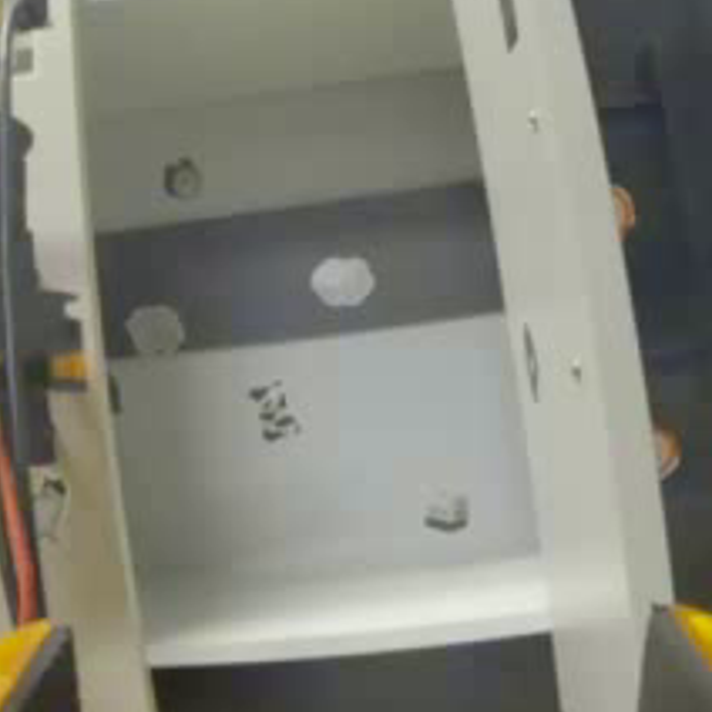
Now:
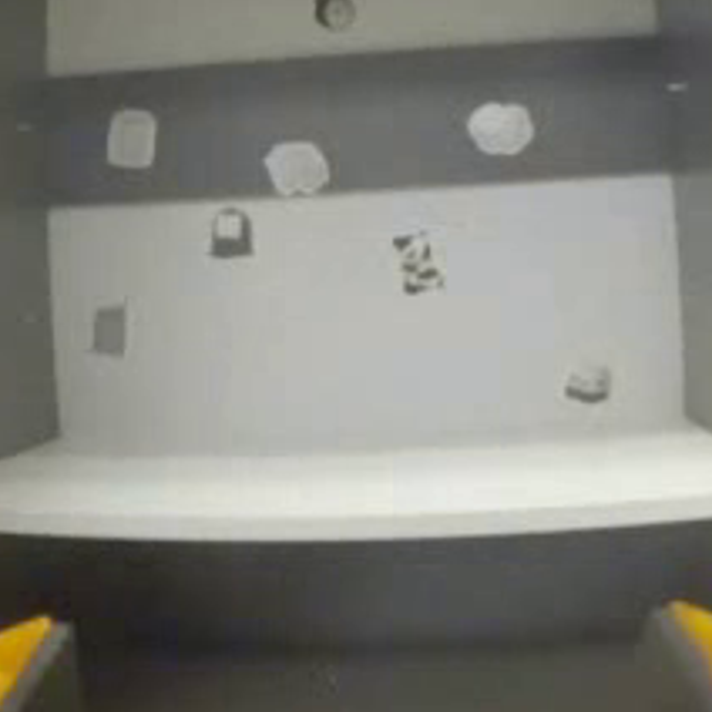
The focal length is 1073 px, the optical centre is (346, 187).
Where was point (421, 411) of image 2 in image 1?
[292, 547]
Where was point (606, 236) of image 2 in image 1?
[449, 375]
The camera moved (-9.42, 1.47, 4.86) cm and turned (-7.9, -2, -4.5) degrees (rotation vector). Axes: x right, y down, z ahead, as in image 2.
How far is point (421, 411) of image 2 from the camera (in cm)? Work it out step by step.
Match in image 1: (292, 547)
Lens distortion: too large to triangulate
Estimated depth ≈ 82.8 cm
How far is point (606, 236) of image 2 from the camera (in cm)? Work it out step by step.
Match in image 1: (449, 375)
Lens distortion: too large to triangulate
Estimated depth ≈ 82.6 cm
